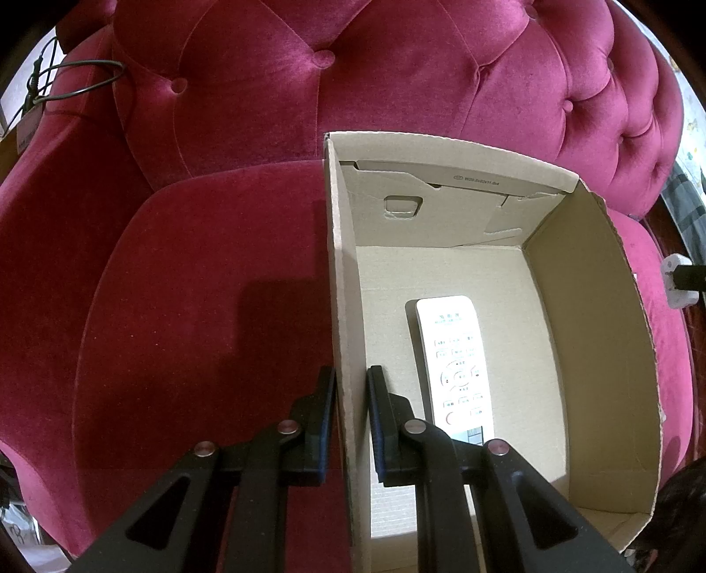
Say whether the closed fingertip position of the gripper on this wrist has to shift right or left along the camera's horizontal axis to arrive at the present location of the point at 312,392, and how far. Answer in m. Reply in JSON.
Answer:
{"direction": "left", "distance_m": 0.026}

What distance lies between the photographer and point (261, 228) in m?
0.257

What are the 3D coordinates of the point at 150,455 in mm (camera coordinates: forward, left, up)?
(156, 166, -128)

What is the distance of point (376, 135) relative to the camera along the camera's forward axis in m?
0.140

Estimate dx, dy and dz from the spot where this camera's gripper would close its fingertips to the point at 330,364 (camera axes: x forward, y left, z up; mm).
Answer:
(70, 13, -11)

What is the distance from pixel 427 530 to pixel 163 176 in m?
0.458

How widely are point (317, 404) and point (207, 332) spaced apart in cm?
16.2

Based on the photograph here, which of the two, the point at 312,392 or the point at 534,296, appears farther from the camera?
the point at 534,296

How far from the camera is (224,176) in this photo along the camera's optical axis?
11.87 inches

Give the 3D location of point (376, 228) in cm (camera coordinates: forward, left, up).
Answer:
(22.1, -2.3, 6.3)

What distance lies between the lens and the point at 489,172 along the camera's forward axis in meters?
0.160

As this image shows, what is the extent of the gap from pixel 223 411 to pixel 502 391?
0.223 m

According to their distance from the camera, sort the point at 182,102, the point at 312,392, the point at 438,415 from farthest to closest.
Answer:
the point at 182,102 → the point at 312,392 → the point at 438,415

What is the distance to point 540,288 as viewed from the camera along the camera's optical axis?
0.229 metres

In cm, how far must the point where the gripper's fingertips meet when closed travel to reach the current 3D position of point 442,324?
9.2

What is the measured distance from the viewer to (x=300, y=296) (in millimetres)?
224

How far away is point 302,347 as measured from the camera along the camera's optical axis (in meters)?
0.204

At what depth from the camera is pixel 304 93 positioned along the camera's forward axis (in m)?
0.239

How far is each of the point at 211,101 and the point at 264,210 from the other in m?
0.169

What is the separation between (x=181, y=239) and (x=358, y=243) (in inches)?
7.58

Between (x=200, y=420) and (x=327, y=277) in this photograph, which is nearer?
(x=200, y=420)

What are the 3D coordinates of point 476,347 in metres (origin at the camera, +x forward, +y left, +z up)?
(0.184, -0.095, -0.033)

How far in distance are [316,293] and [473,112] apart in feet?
0.968

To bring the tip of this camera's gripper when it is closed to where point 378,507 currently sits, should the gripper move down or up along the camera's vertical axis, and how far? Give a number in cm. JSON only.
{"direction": "down", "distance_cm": 11.2}

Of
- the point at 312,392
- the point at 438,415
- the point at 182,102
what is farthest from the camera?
the point at 182,102

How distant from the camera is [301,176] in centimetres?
29.6

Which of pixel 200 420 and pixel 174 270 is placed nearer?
pixel 200 420
